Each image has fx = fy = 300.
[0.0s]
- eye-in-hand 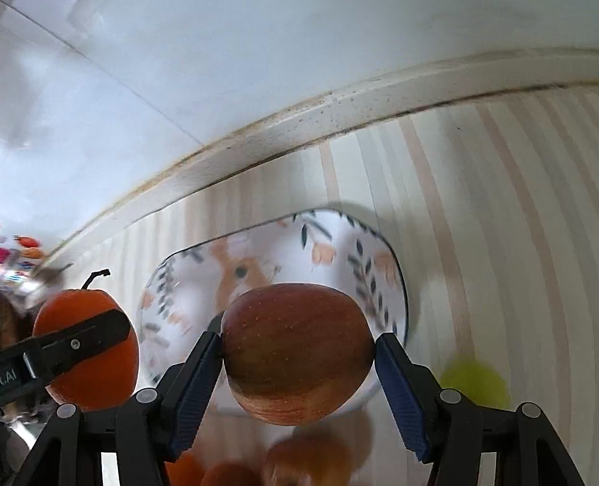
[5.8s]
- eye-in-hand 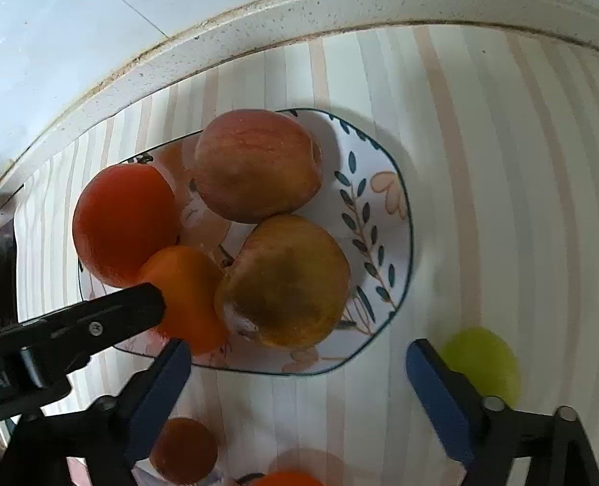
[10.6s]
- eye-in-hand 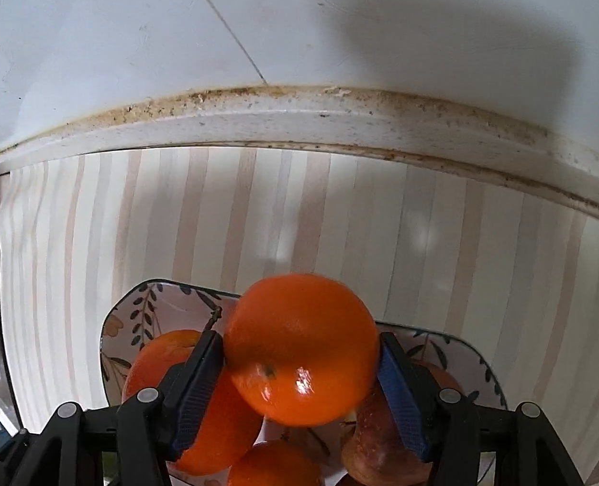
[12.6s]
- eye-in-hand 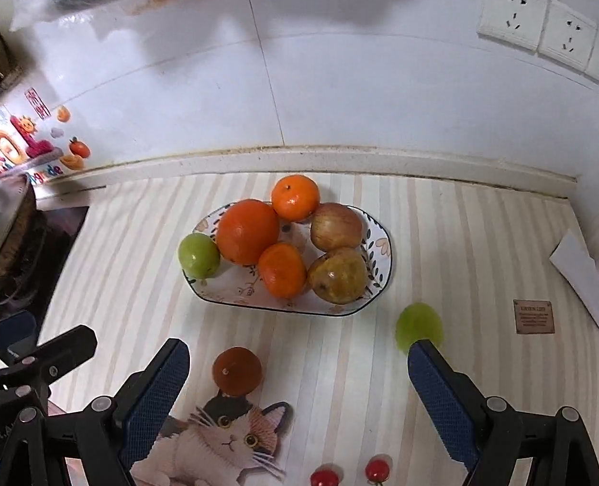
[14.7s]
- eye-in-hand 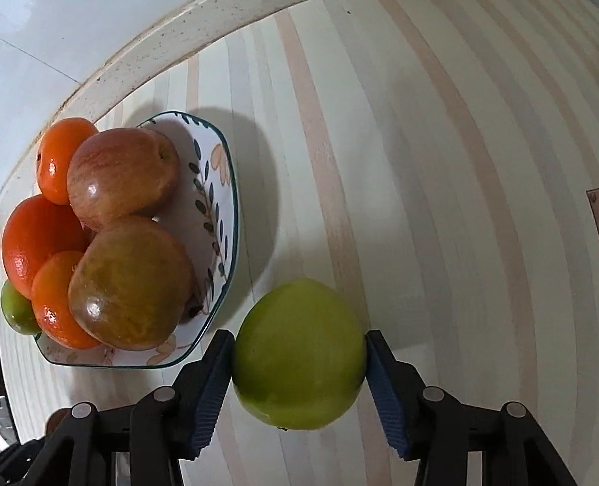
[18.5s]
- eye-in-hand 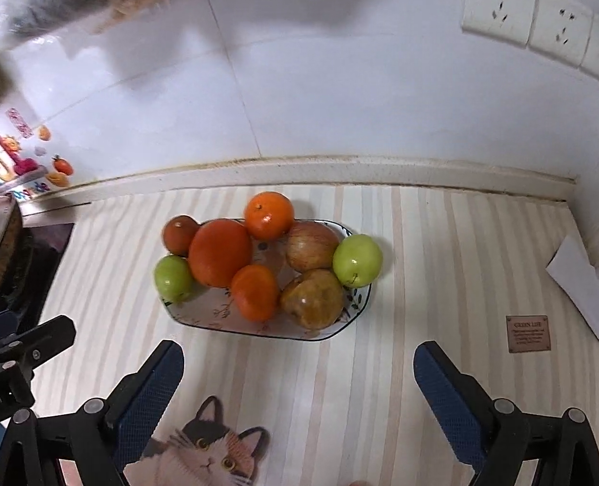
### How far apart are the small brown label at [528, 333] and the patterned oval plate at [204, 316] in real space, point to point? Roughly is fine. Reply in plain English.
The small brown label at [528, 333] and the patterned oval plate at [204, 316] are 17 in apart.

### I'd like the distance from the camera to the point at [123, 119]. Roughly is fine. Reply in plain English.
Along the camera's viewing axis, the point at [123, 119] is 15 in out.

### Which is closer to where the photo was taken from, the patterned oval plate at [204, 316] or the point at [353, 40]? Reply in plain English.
In the comparison between the patterned oval plate at [204, 316] and the point at [353, 40], the closer to the camera is the point at [353, 40].

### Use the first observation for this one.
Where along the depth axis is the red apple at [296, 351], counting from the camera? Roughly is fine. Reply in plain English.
Measured from the camera, the red apple at [296, 351] is 4 in away.

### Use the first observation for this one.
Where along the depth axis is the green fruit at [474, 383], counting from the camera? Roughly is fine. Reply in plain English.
The green fruit at [474, 383] is at a depth of 6 in.

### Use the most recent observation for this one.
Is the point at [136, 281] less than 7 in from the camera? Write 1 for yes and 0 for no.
0

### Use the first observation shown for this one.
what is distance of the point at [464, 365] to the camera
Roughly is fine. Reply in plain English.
Seen from the camera, the point at [464, 365] lies at a depth of 7 in.

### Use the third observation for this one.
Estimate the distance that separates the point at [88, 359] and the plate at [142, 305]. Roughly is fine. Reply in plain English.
A straight line from the point at [88, 359] to the plate at [142, 305] would be 5 in long.

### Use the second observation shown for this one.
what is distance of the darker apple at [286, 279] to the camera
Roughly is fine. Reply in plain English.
The darker apple at [286, 279] is at a depth of 5 in.

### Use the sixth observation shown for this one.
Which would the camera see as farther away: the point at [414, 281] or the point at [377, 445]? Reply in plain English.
Of the two, the point at [414, 281] and the point at [377, 445], the farther is the point at [414, 281].

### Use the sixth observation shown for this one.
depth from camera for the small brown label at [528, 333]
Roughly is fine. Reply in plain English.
The small brown label at [528, 333] lies at roughly 11 in from the camera.

